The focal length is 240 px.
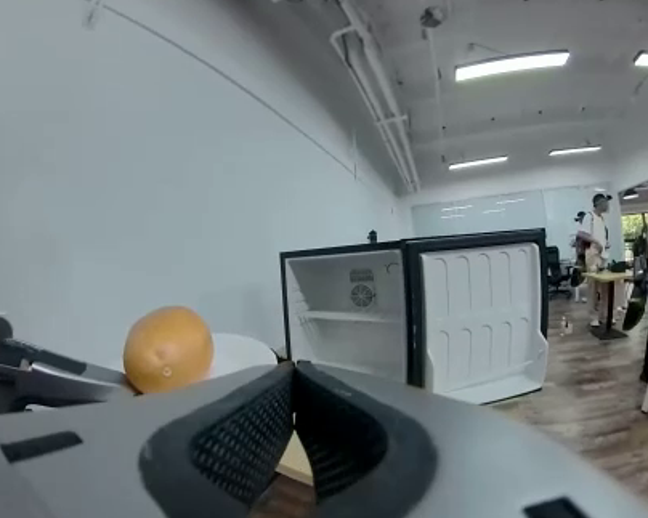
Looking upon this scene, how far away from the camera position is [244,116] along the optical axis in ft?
3.37

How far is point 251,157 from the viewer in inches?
42.02

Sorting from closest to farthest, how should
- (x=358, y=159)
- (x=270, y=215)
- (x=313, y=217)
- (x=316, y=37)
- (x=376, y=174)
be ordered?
(x=270, y=215)
(x=313, y=217)
(x=316, y=37)
(x=358, y=159)
(x=376, y=174)

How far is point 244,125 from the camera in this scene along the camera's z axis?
1029 millimetres

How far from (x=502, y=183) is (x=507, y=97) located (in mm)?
1723

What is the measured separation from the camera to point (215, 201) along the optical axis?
2.845 feet

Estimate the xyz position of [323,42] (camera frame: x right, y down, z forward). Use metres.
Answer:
(0.038, -2.117, 1.863)

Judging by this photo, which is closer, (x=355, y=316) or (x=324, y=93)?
(x=355, y=316)

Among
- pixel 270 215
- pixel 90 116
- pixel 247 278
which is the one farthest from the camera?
pixel 270 215

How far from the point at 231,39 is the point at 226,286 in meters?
1.26

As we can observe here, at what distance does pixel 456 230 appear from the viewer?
14.510 ft

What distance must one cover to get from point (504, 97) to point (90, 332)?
4.77 m

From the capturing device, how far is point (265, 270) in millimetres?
1120

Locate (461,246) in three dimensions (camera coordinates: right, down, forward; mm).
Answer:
(326, -27, 541)

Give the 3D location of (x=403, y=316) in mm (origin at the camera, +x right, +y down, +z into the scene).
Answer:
(201, 146, 600)

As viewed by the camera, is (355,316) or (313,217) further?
(313,217)

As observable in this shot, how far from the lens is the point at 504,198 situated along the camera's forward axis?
157.63 inches

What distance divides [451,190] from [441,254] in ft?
15.35

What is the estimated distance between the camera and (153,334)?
14.7 cm

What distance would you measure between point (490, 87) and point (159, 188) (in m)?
4.10

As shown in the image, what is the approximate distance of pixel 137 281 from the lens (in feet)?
1.91

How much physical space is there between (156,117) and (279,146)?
760 millimetres

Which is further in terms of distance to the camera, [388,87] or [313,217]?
[388,87]
